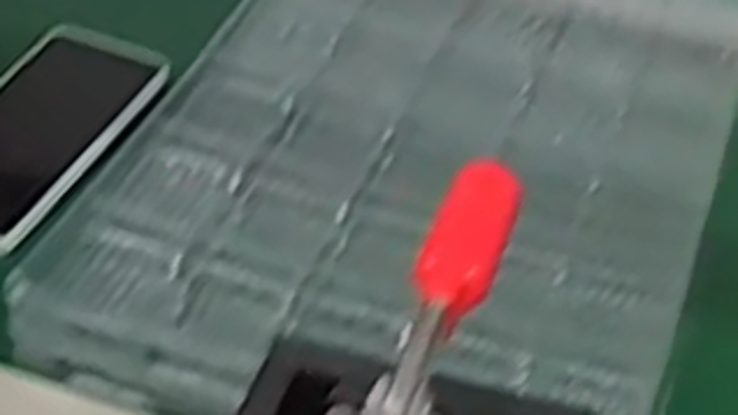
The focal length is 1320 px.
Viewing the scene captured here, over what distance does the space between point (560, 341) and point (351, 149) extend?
186 millimetres

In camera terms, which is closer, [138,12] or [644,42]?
[644,42]

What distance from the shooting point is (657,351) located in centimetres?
61.7

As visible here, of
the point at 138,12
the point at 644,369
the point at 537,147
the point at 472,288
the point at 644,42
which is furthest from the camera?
the point at 138,12

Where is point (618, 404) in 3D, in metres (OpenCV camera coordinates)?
(0.115, 0.091, 0.597)

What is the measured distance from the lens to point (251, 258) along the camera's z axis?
66.6cm

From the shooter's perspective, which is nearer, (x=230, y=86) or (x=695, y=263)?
(x=695, y=263)

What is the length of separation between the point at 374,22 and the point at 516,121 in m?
0.117

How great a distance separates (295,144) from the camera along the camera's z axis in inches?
29.11

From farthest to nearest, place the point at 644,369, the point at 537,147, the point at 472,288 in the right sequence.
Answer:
the point at 537,147 → the point at 644,369 → the point at 472,288

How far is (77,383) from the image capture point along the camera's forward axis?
0.614 m

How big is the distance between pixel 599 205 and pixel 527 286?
74 mm

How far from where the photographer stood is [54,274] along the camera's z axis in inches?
24.82

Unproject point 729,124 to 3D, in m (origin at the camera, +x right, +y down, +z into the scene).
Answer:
(0.205, -0.048, 0.737)

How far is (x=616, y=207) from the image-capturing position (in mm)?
684

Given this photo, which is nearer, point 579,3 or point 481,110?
point 481,110

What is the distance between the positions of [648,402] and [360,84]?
0.893 ft

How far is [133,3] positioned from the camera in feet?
3.131

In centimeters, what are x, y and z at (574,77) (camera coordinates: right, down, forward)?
(12.1, -7.7, 77.6)

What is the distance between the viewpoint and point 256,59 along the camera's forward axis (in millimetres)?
789

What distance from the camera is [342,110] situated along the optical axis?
2.493 ft

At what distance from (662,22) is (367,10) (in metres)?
0.185

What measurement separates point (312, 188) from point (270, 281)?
79 mm
